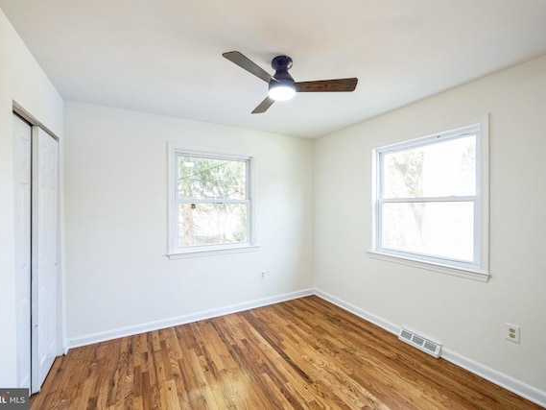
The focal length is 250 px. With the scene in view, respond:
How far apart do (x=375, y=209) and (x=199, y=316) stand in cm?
255

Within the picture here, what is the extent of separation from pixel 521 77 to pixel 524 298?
1.66 m

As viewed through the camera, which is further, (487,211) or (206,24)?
(487,211)

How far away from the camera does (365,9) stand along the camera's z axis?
136 cm

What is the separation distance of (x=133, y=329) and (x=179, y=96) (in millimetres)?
2526

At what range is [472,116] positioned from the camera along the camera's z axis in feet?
7.15

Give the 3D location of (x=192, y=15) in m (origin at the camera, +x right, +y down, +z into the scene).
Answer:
(-0.45, -1.06, 1.39)

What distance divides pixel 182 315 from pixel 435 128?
3.42 m

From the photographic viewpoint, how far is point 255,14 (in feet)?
4.55

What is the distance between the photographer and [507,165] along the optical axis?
6.56 feet

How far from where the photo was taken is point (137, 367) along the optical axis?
2188mm

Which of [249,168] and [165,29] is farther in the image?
[249,168]

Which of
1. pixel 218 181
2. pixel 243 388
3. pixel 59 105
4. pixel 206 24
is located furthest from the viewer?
pixel 218 181

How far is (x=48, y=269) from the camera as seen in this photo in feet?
6.86

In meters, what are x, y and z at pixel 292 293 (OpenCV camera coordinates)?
(0.29, 1.35, 3.82)

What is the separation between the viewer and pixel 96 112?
2.57 metres

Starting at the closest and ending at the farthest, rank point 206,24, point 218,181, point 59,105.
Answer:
point 206,24, point 59,105, point 218,181

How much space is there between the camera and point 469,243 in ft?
7.50

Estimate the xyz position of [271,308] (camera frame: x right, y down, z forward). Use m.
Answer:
(-0.03, 1.43, 3.45)

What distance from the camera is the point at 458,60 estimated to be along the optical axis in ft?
6.05

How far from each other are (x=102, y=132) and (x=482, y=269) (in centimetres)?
380

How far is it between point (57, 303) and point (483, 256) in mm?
3815
